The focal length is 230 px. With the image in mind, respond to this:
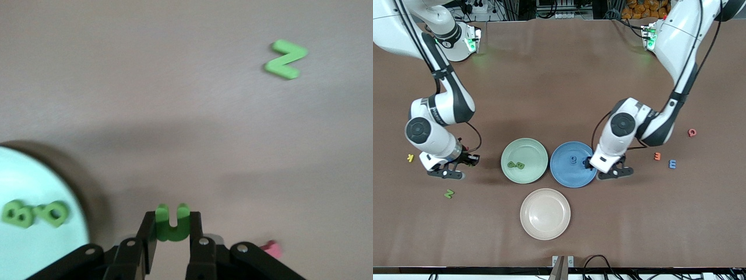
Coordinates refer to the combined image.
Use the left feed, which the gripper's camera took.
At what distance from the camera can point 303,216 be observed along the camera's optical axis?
0.790 feet

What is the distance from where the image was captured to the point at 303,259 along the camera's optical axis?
0.247m

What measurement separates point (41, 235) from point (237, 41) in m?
0.296

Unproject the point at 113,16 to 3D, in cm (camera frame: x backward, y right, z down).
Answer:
(-22.2, -7.3, -12.3)

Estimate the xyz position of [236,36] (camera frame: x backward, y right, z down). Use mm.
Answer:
(-221, 48, -102)

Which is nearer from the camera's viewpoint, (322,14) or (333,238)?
(322,14)

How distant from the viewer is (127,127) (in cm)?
23.5

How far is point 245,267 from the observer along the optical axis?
100mm

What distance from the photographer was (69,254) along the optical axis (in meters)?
0.106

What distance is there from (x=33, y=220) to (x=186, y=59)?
9.42 inches

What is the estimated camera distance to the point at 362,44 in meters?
0.219

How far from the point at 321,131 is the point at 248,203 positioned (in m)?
0.106

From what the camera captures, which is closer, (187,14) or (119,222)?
(187,14)

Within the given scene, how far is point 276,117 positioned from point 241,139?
0.137 ft

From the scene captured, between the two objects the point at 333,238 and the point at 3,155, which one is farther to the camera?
the point at 333,238

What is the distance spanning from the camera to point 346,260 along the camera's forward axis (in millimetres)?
245

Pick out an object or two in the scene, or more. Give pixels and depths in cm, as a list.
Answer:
- pink letter (273,249): 23.7 cm

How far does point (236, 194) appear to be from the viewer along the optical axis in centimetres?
24.0
